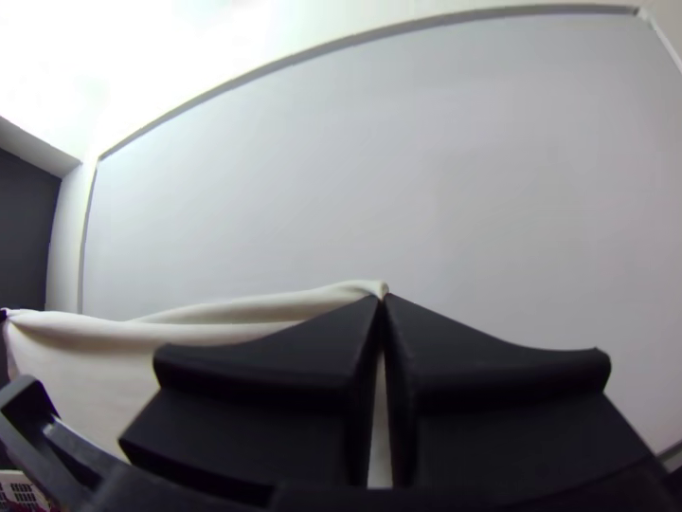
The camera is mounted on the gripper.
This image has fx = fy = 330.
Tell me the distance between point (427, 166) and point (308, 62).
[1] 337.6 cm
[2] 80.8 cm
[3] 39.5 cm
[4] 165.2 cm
[3]
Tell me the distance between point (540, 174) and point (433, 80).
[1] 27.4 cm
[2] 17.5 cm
[1]
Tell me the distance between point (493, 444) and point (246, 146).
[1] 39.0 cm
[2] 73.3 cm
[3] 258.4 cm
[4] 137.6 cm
[2]
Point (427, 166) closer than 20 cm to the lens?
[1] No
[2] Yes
[1]
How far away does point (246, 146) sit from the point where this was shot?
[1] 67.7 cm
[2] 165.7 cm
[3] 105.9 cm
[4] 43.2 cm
[1]
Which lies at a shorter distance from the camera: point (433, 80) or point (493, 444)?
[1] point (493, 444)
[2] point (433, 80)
[1]
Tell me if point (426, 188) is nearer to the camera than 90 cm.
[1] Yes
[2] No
[1]
